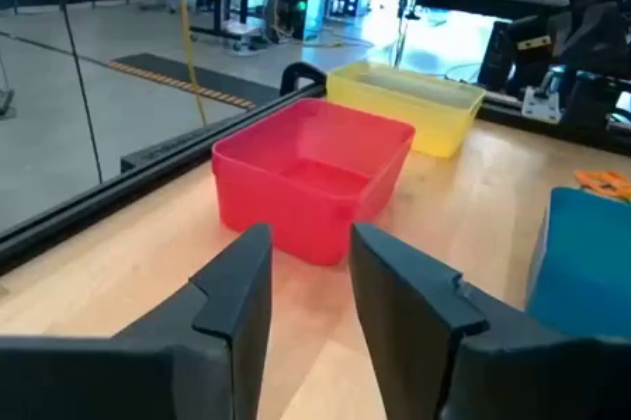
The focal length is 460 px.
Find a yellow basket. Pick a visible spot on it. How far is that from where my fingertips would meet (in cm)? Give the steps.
Where the fingertips would meet: at (313, 251), depth: about 11.0 cm
Yellow basket: at (427, 108), depth: about 53.6 cm
Ahead = object depth - fingertip depth = 53.6 - 11.0 = 42.6 cm
Right of the fingertips: about 17.5 cm
Down from the fingertips: about -9.3 cm
Total distance = sqrt(ahead^2 + right^2 + down^2) = sqrt(42.6^2 + 17.5^2 + (-9.3)^2) = 47.0 cm
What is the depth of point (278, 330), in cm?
28.8
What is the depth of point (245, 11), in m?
4.291
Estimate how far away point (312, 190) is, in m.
0.319
